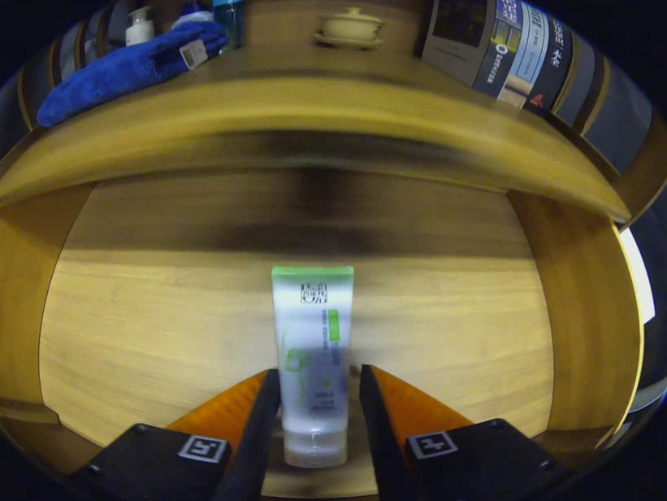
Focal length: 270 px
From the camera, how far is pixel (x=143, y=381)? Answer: 135 mm
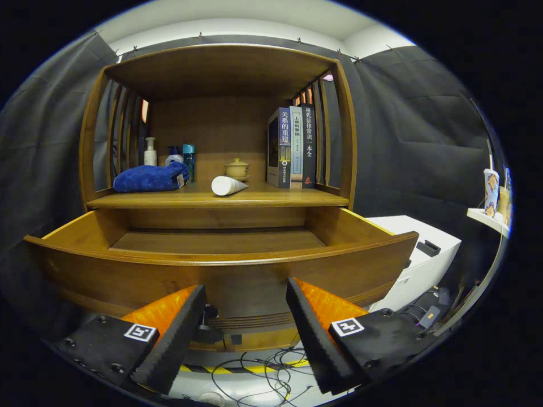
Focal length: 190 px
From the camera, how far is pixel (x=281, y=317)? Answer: 154 mm
